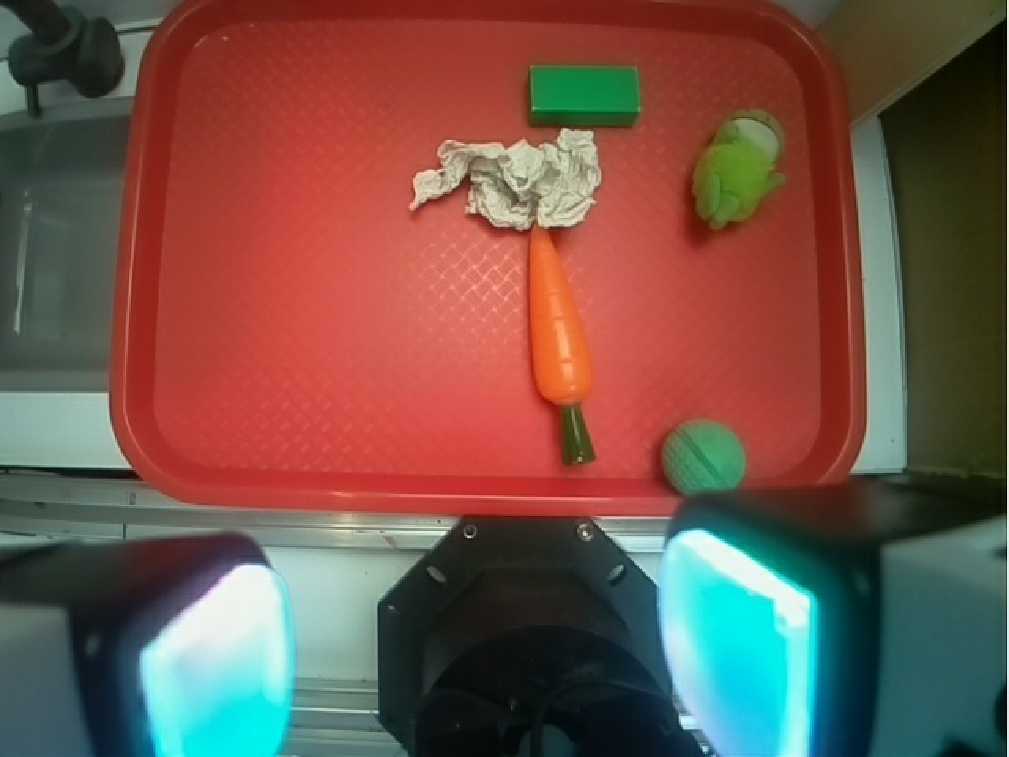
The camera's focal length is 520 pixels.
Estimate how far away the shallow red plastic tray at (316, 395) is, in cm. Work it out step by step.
Actual size ≈ 41.3 cm
Edge pixels: (119, 257), (858, 257)
Size in pixels = 858 − 119 = 739 px
Depth = focal length × actual size ÷ size in pixels = 520 × 41.3 ÷ 739 = 29.1 cm
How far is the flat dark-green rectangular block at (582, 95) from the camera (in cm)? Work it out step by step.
Actual size ≈ 6.2 cm
Edge pixels: (530, 95), (639, 95)
Size in pixels = 639 − 530 = 109 px
Depth = focal length × actual size ÷ size in pixels = 520 × 6.2 ÷ 109 = 29.6 cm
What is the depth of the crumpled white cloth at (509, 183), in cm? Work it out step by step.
Actual size ≈ 10.2 cm
Edge pixels: (413, 193), (600, 175)
Size in pixels = √((600 − 413)² + (193 − 175)²) = 188 px
Depth = focal length × actual size ÷ size in pixels = 520 × 10.2 ÷ 188 = 28.2 cm
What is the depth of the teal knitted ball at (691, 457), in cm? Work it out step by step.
Actual size ≈ 4.1 cm
Edge pixels: (661, 462), (745, 450)
Size in pixels = √((745 − 661)² + (462 − 450)²) = 85 px
Depth = focal length × actual size ÷ size in pixels = 520 × 4.1 ÷ 85 = 25.1 cm
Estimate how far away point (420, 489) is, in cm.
27.5
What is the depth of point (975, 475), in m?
0.249
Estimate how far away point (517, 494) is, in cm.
27.2
